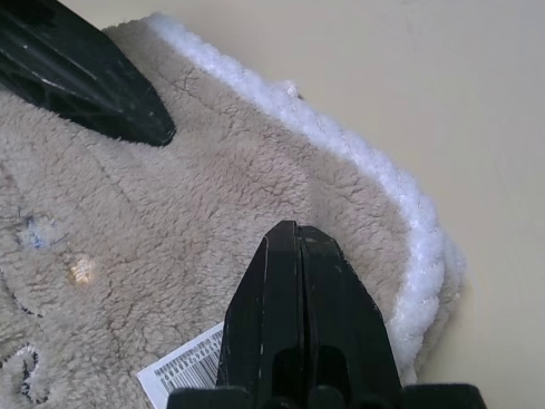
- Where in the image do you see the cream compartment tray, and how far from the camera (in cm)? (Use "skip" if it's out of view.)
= skip
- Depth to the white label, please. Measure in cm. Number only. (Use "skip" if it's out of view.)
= 12.9
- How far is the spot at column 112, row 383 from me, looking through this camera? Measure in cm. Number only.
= 12.4
